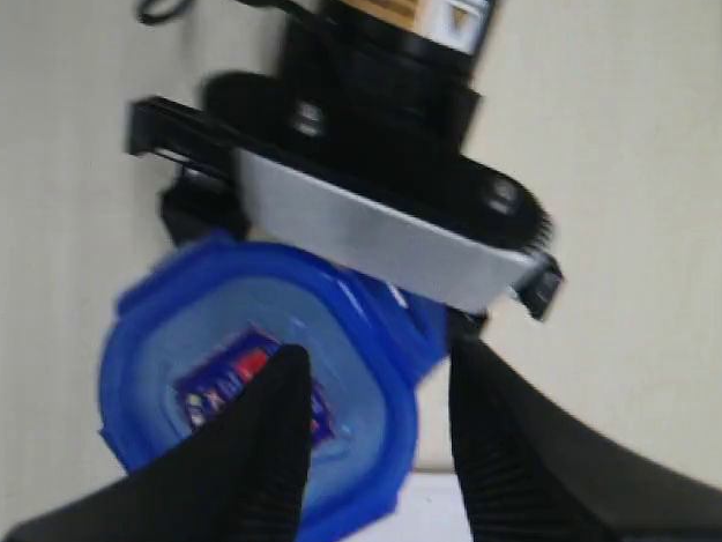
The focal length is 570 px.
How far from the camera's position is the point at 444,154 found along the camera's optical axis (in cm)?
13.2

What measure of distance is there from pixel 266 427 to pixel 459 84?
0.458ft

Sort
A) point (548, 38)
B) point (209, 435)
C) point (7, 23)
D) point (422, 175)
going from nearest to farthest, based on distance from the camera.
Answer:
1. point (209, 435)
2. point (422, 175)
3. point (7, 23)
4. point (548, 38)

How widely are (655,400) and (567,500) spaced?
1.314ft

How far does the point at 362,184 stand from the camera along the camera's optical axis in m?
0.131

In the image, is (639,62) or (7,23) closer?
(7,23)

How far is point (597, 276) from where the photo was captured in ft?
1.273

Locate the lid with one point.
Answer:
(208, 342)

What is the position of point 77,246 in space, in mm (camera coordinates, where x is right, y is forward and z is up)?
(-150, 304, 13)

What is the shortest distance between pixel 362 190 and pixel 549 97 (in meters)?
0.281

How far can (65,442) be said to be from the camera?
0.312m

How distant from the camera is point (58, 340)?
1.004ft

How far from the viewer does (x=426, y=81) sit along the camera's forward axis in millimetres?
181

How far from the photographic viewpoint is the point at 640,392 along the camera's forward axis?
0.405 metres

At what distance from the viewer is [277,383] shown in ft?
0.314

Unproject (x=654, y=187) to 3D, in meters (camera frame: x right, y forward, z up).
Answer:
(0.201, 0.393, 0.057)

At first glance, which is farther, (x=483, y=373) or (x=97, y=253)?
(x=97, y=253)

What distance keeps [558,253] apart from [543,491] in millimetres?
335
